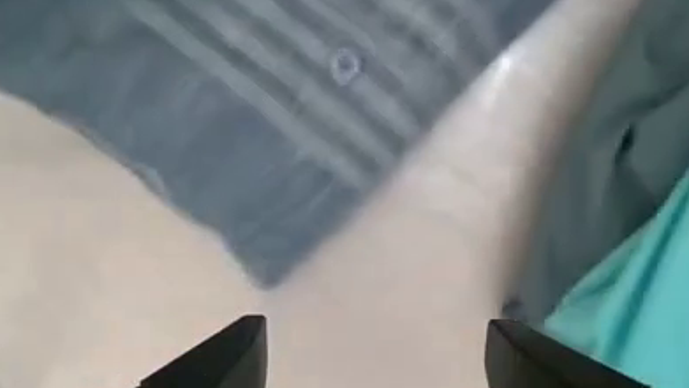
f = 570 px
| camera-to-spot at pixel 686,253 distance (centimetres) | 20.1 |
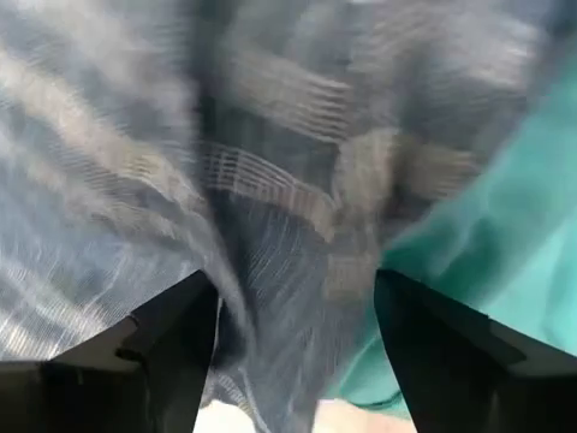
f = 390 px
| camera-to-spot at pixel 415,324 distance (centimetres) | 8.6 |
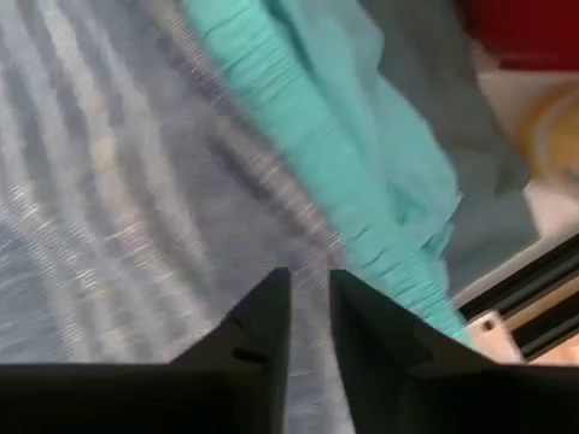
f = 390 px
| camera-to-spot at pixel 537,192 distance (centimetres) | 29.4 |
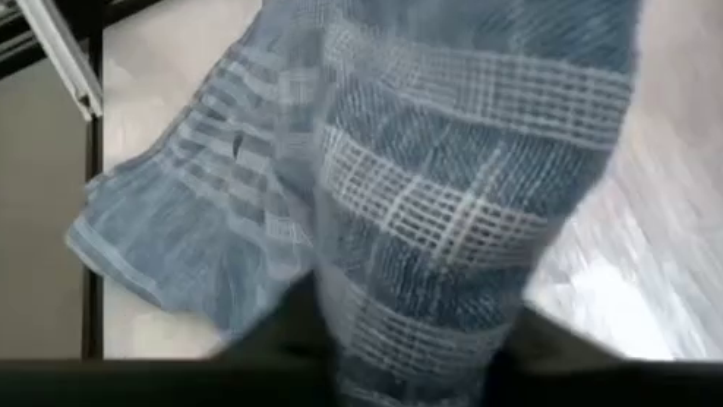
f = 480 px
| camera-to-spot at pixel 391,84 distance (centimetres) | 7.0 |
